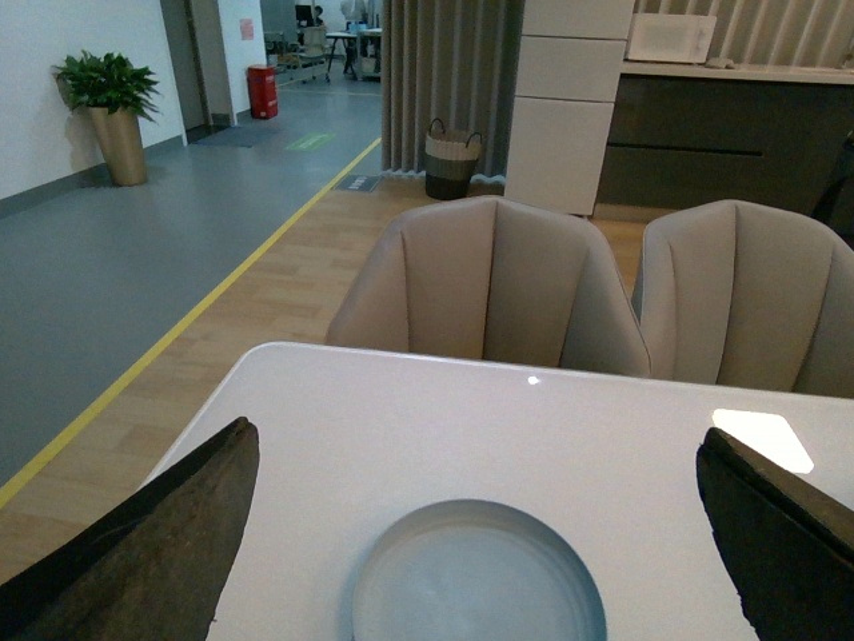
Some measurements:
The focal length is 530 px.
The sideways and vertical offset from the gripper's axis to the plate near (473, 570) is 1 in right and 14 in down.
Along the gripper's pointing direction, the plate near (473, 570) lies ahead of the fingertips by 9 in.
